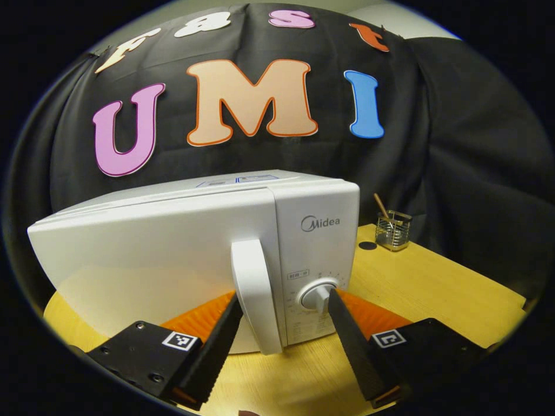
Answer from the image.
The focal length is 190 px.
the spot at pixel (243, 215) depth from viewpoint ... 11.5 cm.
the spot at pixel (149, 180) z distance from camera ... 42.4 cm.
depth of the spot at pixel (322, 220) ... 12.9 cm.
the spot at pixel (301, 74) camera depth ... 40.4 cm.
